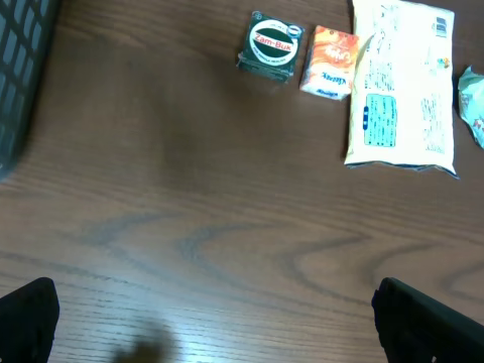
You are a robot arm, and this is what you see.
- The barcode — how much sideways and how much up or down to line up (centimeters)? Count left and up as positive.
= (-26.4, 7.0)
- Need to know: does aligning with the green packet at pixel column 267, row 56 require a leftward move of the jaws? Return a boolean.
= False
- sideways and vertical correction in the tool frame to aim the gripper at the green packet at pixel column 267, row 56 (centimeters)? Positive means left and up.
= (-6.0, 3.8)
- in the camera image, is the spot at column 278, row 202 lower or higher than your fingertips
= Higher
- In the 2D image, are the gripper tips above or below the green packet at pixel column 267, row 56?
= Below
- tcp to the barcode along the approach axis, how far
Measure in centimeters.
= 34.9
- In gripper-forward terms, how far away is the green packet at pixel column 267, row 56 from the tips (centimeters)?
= 31.4
